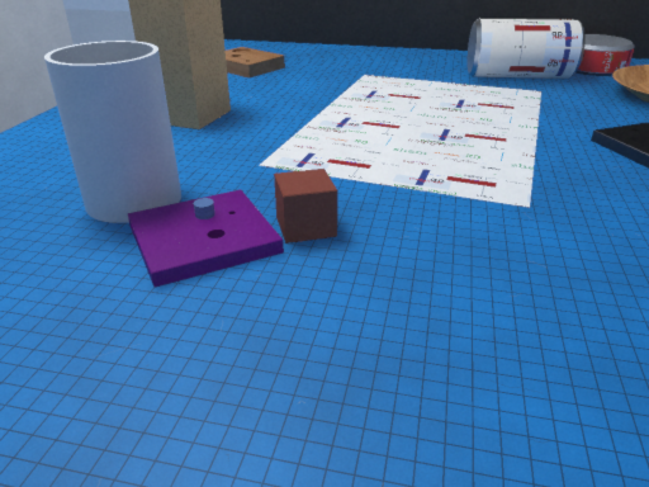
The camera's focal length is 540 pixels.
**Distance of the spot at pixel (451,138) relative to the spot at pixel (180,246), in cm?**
28.1

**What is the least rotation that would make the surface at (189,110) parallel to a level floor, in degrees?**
90

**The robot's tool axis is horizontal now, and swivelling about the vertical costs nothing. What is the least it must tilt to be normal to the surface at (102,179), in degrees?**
0

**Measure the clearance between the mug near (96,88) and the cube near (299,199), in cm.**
7.5

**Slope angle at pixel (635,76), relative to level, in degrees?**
31

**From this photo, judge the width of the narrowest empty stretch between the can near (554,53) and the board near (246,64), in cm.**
23.4

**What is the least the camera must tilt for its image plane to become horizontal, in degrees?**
58

